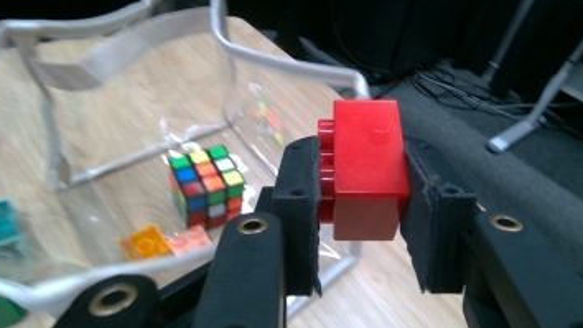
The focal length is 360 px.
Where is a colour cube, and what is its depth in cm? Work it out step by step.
Location: (206, 178)
Edge pixels: (199, 150), (218, 225)
Apparent size = √((218 − 199)² + (225 − 150)²) = 77 px
True size ≈ 7.5 cm
Depth = focal length × true size ÷ apparent size = 360 × 7.5 ÷ 77 = 35.1 cm
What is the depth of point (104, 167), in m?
0.380
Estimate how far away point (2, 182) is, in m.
0.352
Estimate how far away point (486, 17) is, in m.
1.994
